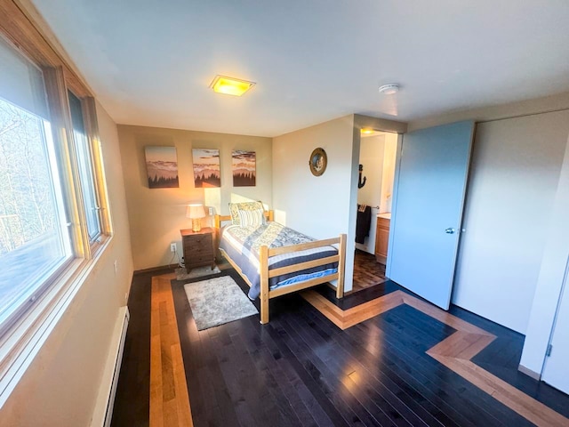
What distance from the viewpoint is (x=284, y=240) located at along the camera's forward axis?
3.33 metres

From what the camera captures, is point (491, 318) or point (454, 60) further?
point (491, 318)

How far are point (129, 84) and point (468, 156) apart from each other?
10.7ft

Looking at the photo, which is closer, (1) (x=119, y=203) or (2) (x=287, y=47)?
(2) (x=287, y=47)

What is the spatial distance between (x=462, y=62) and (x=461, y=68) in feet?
0.27

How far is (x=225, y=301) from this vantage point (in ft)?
9.27

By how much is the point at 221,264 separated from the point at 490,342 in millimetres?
3560

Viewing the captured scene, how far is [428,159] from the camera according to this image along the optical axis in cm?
283

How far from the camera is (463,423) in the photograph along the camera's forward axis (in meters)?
1.49

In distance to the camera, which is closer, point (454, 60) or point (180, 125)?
point (454, 60)

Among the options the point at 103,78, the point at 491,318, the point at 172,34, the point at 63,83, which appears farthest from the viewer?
the point at 491,318

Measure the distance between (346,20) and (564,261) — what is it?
2.26 m

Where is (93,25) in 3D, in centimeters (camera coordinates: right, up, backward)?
(-92, 90, -111)

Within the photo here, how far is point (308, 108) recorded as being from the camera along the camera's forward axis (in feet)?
8.16

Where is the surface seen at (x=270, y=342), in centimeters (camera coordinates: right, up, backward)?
(-13, -122, -218)

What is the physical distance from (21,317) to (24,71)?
1142 millimetres

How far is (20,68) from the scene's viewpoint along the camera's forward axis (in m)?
1.09

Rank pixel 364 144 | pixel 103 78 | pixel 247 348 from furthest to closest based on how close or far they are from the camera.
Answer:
pixel 364 144 → pixel 247 348 → pixel 103 78

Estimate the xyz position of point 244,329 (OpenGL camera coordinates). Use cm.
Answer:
(-41, -118, -233)

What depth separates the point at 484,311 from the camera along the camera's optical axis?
255cm

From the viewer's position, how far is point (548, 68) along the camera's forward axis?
1.48 meters

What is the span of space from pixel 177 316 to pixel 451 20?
3.16 m

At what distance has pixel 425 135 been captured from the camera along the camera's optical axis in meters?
2.84
